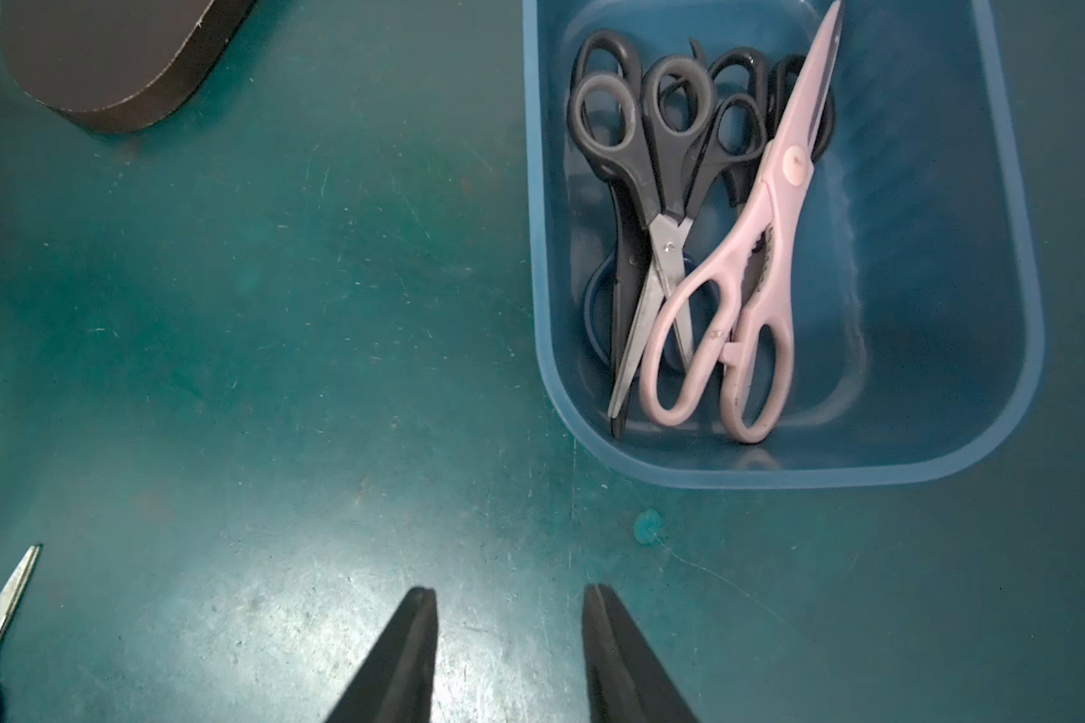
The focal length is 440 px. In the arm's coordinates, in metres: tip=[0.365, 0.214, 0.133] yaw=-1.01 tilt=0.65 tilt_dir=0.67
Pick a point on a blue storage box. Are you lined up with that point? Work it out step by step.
Blue storage box: at (914, 277)
Going straight down, the gripper lands at: (515, 535)
Gap right in the picture ~ 0.166 m
Gap up in the picture ~ 0.105 m
Picture right, in the arm's axes = (cos(yaw), sin(yaw)) = (cos(-1.01), sin(-1.01)) = (0.532, -0.847)
Picture up, in the arm's axes = (-sin(yaw), cos(yaw)) = (0.847, 0.532)
Move = gap right * picture right + gap up * picture up = 0.166 * (0.532, -0.847) + 0.105 * (0.847, 0.532) = (0.177, -0.085) m
Target = tip + move = (0.365, 0.214) + (0.177, -0.085) = (0.542, 0.129) m
Length of the move = sqrt(0.177**2 + (-0.085)**2) = 0.196 m
Lined up (within 0.02 m)? 0.196 >= 0.02, so no
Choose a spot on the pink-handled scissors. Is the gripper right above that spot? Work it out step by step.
Pink-handled scissors: at (776, 202)
Going straight down, the gripper lands at: (515, 535)
Gap right in the picture ~ 0.117 m
Gap up in the picture ~ 0.141 m
Picture right, in the arm's axes = (cos(yaw), sin(yaw)) = (cos(-1.01), sin(-1.01)) = (0.532, -0.847)
Picture up, in the arm's axes = (-sin(yaw), cos(yaw)) = (0.847, 0.532)
Move = gap right * picture right + gap up * picture up = 0.117 * (0.532, -0.847) + 0.141 * (0.847, 0.532) = (0.182, -0.024) m
Target = tip + move = (0.365, 0.214) + (0.182, -0.024) = (0.547, 0.190) m
Length of the move = sqrt(0.182**2 + (-0.024)**2) = 0.184 m
Lined up (within 0.02 m)? 0.184 >= 0.02, so no
